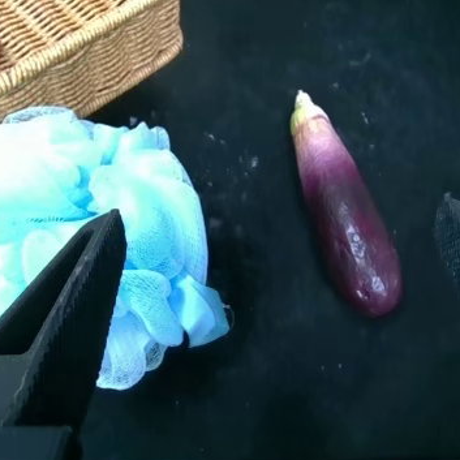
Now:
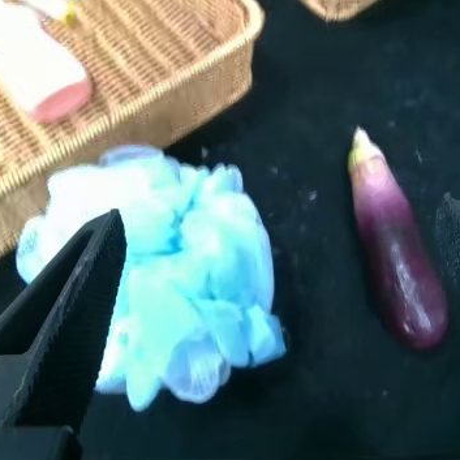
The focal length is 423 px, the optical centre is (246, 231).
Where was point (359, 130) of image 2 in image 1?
[300, 92]
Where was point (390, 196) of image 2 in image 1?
[334, 155]
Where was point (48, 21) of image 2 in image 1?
out of view
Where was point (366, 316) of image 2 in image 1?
[317, 286]
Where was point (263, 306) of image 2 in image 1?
[197, 277]
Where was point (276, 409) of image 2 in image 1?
[224, 395]
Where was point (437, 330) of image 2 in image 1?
[392, 294]
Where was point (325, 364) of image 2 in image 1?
[275, 341]
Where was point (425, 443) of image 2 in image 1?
[385, 417]
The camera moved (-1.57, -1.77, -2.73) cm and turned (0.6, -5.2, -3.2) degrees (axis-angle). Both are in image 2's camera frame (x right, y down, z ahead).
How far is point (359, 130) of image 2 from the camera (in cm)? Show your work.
Match in image 1: (300, 92)
Lens distortion: small
Corrected for the turn = (300, 92) rotated by (-0.6, 5.2, 3.2) degrees = (347, 99)
Parallax in y = 99 - 130 = -31 px
Pixels from centre = 99 - 231 = -132 px
Depth = (focal length * move down - pixels from centre * move ahead) / parallax = (423 * (-1.77) - (-132) * (-2.73)) / (-31) = (-748.71 - 360.36) / (-31) = -1109.07 / (-31) = 35.8 cm
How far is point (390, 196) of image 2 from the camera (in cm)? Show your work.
Match in image 1: (334, 155)
Lens distortion: small
Corrected for the turn = (334, 155) rotated by (-0.6, 5.2, 3.2) degrees = (379, 164)
Parallax in y = 164 - 196 = -32 px
Pixels from centre = 164 - 231 = -67 px
Depth = (focal length * move down - pixels from centre * move ahead) / parallax = (423 * (-1.77) - (-67) * (-2.73)) / (-32) = (-748.71 - 182.91) / (-32) = -931.62 / (-32) = 29.1 cm
